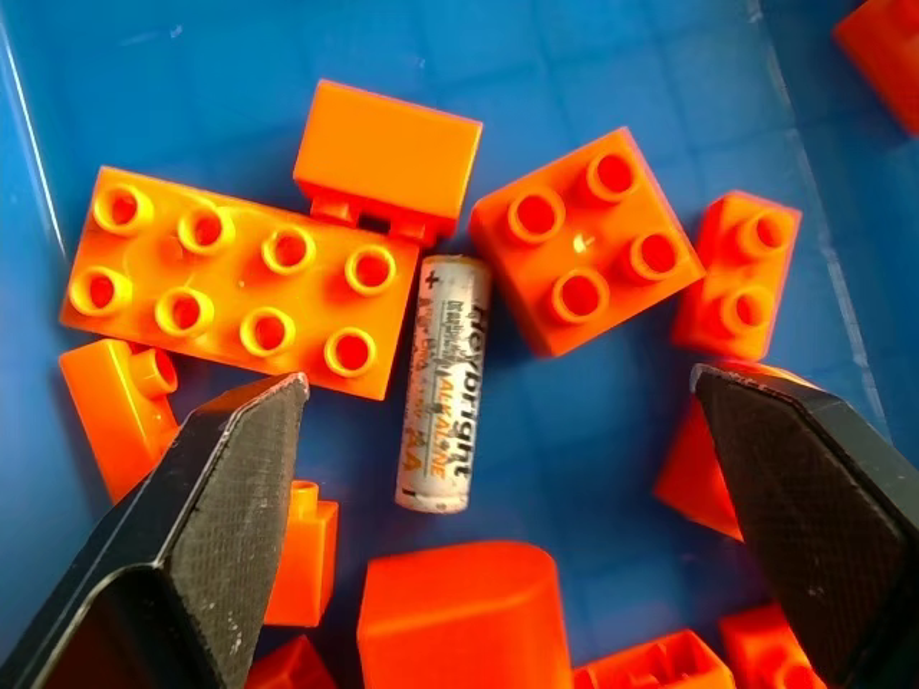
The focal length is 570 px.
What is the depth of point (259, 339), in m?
0.104
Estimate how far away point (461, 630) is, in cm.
8.8
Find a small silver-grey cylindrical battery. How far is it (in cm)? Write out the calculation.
Location: (454, 287)
Endpoints: (430, 511), (459, 255)
Size in the image = √((459 - 430)² + (511 - 255)²) = 258 px
Actual size ≈ 4.7 cm
Depth = focal length · actual size / size in the image = 570 · 4.7 / 258 = 10.4 cm
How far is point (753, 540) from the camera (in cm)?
8.4
